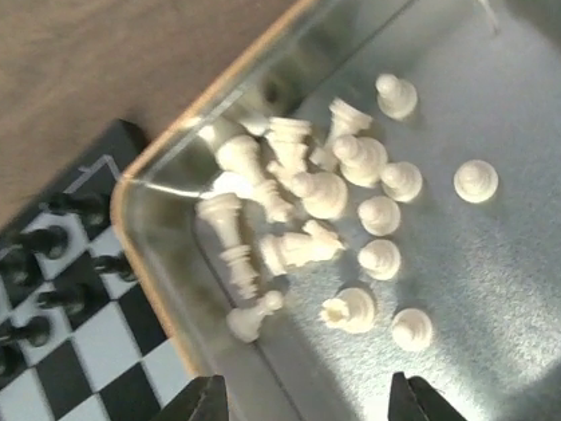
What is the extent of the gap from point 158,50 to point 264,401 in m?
0.186

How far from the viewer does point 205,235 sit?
245 mm

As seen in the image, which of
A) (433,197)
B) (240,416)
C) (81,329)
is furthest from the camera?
(81,329)

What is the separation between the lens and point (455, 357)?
0.192m

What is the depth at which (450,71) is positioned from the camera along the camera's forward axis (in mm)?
205

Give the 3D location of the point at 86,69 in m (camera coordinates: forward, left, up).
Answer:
(0.301, 0.110, 0.080)

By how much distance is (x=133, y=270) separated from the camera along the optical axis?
24.4 centimetres

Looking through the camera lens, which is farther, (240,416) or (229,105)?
(229,105)

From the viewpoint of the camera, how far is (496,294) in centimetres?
18.8

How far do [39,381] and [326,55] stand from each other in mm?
212

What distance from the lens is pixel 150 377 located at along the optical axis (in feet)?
0.778

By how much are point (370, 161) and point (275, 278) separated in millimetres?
65

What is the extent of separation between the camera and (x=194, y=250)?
24.2cm

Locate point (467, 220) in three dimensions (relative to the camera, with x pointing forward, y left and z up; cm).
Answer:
(19.5, -7.1, -0.4)

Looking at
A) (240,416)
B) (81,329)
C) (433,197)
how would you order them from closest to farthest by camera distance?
(240,416), (433,197), (81,329)

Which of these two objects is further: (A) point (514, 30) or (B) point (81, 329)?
(B) point (81, 329)

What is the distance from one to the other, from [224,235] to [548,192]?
0.129m

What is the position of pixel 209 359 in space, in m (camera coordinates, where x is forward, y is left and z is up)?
(0.189, 0.026, -0.054)

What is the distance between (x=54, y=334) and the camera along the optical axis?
26.5 centimetres

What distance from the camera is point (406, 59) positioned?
0.213m

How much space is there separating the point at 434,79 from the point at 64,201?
171mm

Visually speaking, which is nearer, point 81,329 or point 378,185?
point 378,185

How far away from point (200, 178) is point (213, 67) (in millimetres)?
63
